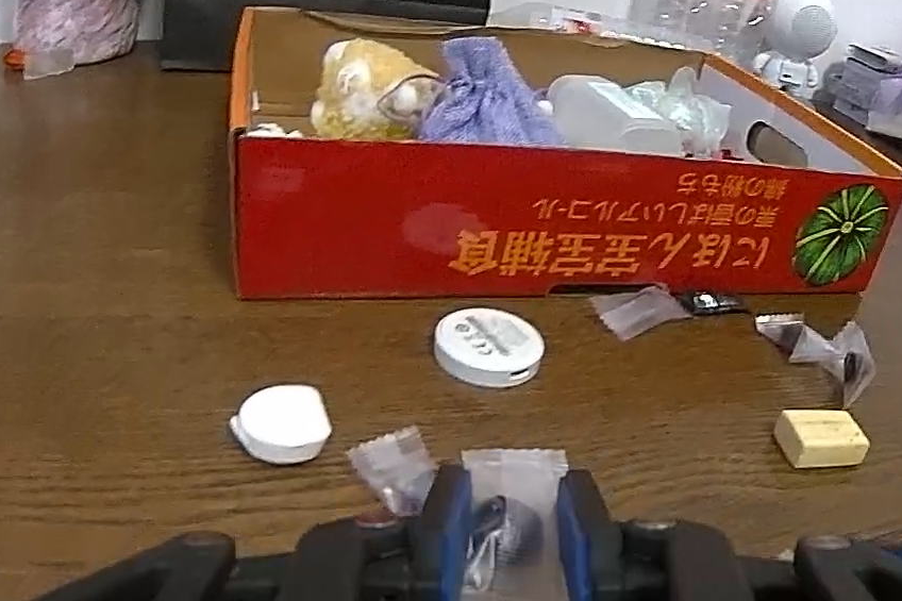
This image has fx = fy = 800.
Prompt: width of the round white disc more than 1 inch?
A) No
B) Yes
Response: B

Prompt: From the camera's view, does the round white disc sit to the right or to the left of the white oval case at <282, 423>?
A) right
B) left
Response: A

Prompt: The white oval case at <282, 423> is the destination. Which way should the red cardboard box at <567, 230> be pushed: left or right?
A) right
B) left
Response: B

